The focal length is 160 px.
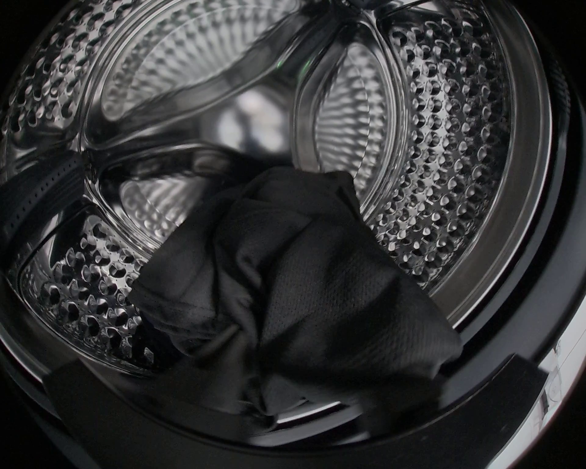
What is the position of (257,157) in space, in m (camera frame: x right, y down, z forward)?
(-0.038, -0.084, 0.161)

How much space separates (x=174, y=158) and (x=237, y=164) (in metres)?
0.076

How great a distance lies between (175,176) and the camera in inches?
6.31

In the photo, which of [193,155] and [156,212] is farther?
[156,212]

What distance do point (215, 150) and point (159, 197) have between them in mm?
109

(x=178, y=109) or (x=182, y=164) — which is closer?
(x=178, y=109)

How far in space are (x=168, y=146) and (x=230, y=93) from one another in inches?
3.50

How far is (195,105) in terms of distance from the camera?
4.49 inches

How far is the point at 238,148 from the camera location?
15.2cm

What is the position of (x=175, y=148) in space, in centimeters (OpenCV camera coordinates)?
(-13.0, -9.5, 13.6)

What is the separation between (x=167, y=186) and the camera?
0.545ft

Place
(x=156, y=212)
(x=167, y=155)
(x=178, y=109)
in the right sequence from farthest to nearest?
(x=156, y=212) > (x=167, y=155) > (x=178, y=109)

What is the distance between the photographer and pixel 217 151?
0.490ft

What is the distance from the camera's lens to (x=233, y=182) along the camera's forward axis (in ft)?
0.577

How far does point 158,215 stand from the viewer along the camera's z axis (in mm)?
190

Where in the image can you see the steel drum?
[451, 122]

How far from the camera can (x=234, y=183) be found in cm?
17.7

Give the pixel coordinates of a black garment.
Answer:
(293, 287)

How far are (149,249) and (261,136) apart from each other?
0.795 ft
